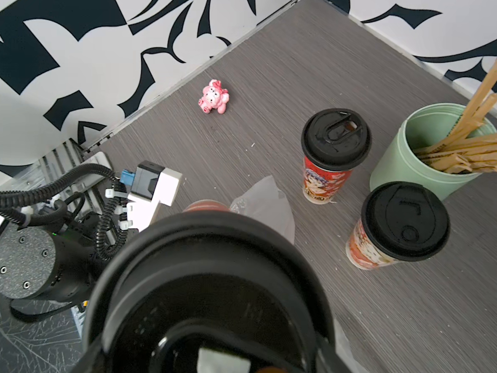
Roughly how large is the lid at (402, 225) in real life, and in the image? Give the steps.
Actual size ≈ 8.2 cm
Opposite edges: (386, 253), (425, 188)
Size in the image = √((425 − 386)² + (253 − 188)²) = 76 px
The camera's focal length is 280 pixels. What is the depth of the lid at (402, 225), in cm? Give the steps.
Depth = focal length × actual size ÷ size in the image = 280 × 8.2 ÷ 76 = 30.2 cm
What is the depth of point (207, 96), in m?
0.635
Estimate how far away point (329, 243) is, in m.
0.496
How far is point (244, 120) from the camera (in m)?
0.630
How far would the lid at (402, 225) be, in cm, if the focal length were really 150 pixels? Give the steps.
Depth = focal length × actual size ÷ size in the image = 150 × 8.2 ÷ 76 = 16.2 cm
